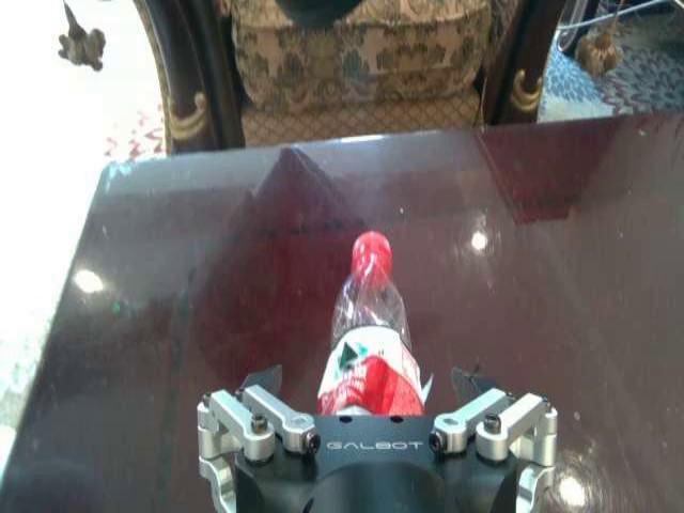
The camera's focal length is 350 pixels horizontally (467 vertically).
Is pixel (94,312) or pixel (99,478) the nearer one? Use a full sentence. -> Of pixel (94,312) and pixel (99,478), the shallower in depth is pixel (99,478).
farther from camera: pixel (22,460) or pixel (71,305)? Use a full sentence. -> In terms of distance to the camera, between pixel (22,460) and pixel (71,305) the larger belongs to pixel (71,305).
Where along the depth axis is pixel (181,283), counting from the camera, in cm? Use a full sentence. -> The estimated depth of pixel (181,283) from the camera is 30.5 cm.
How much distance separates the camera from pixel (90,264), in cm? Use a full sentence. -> Pixel (90,264) appears at a camera distance of 31.2 cm.
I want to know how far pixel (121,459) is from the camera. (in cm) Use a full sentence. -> In this image, the depth of pixel (121,459) is roughly 23.6 cm.
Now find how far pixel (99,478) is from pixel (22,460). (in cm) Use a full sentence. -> The actual distance between pixel (22,460) and pixel (99,478) is close to 5.6 cm.
